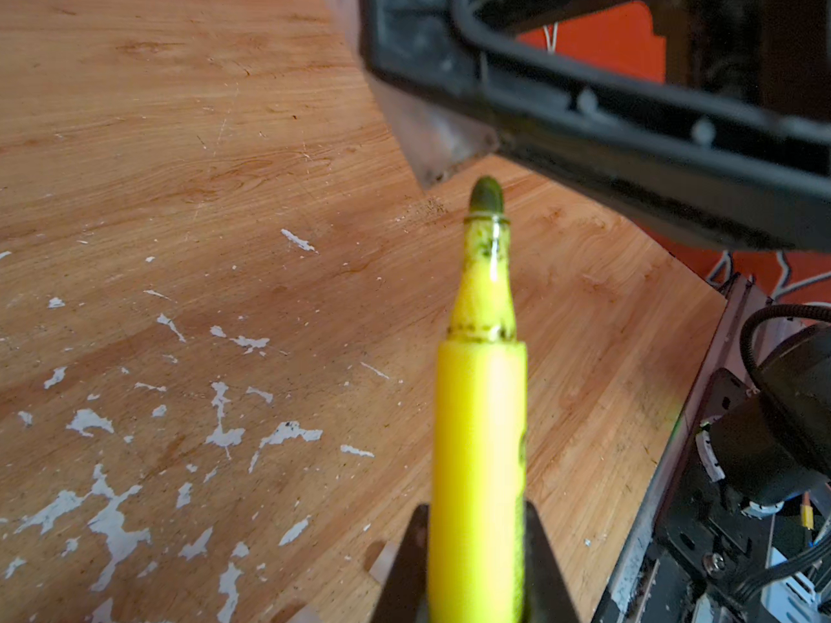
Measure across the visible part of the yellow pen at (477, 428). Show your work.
Actual span ≈ 1.3 cm
Opposite edges: (434, 428), (524, 430)
Apparent span = sqrt((524 - 434)^2 + (430 - 428)^2) = 90 px
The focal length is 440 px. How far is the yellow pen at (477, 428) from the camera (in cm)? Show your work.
Depth = focal length * actual span / apparent span = 440 * 1.3 / 90 = 6.4 cm
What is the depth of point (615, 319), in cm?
40.9
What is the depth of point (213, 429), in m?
0.23
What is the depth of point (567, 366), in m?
0.35
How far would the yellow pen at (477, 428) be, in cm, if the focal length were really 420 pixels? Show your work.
Depth = focal length * actual span / apparent span = 420 * 1.3 / 90 = 6.1 cm
